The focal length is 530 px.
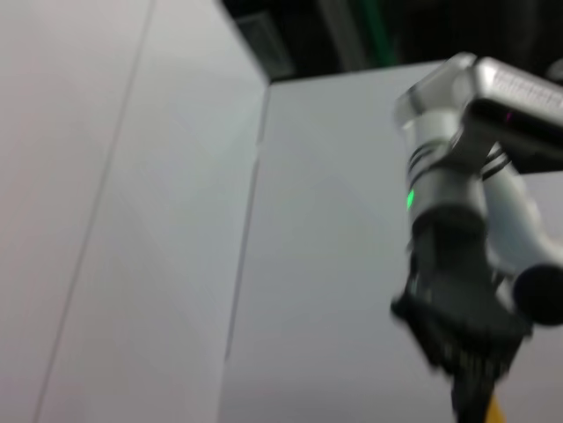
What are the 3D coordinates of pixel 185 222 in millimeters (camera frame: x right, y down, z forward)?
(-146, 13, 863)

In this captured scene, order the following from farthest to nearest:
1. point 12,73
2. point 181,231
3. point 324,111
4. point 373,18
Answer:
1. point 373,18
2. point 324,111
3. point 181,231
4. point 12,73

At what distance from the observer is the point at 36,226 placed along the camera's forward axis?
0.597 m

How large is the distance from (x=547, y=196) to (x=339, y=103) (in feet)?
2.327

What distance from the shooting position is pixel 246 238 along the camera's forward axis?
1.067 m

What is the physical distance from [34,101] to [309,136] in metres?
0.607

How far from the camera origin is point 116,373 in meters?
0.703

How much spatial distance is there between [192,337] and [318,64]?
241.3 centimetres

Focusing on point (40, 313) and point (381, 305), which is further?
point (381, 305)

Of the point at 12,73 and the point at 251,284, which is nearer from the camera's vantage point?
the point at 12,73

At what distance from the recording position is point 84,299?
65.8 centimetres

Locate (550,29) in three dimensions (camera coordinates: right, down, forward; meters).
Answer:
(1.561, -1.053, 3.074)

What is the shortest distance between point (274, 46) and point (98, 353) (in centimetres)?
246.6

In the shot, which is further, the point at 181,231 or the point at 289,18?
the point at 289,18

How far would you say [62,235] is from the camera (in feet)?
2.064

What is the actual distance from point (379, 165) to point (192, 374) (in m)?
0.519

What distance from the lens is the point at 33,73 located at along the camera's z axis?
0.602 meters

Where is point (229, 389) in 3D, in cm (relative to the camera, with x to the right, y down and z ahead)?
(-8.4, 31.5, 96.7)

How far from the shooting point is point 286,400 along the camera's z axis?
0.940 m

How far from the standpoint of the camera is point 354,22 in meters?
2.627

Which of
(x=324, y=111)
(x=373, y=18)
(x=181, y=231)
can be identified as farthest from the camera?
(x=373, y=18)

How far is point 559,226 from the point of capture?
140.7cm

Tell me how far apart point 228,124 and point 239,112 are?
57mm
